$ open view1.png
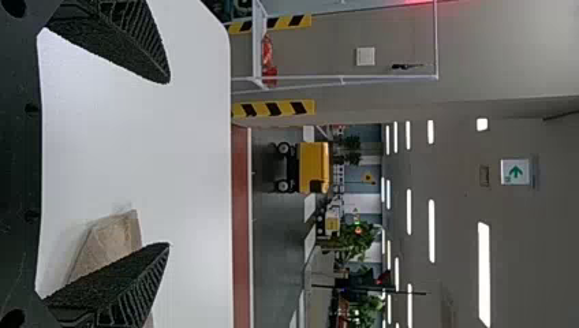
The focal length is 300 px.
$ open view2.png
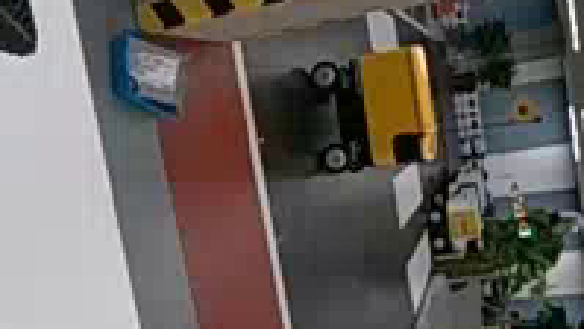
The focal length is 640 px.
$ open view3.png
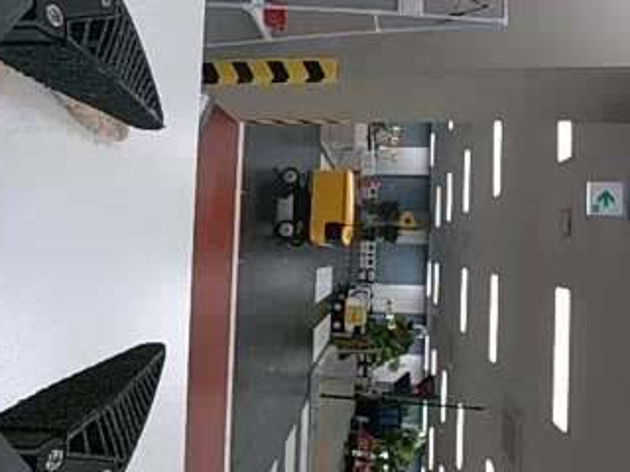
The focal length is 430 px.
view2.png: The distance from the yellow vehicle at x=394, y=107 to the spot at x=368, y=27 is 2.68 m.
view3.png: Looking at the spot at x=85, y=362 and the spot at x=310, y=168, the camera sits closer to the spot at x=85, y=362.
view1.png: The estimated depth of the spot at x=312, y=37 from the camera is 2.11 m.
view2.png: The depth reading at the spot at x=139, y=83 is 2.06 m.
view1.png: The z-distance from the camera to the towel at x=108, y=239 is 0.31 m.
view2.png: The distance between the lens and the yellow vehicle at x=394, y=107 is 4.03 m.
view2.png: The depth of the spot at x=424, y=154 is 4.03 m.
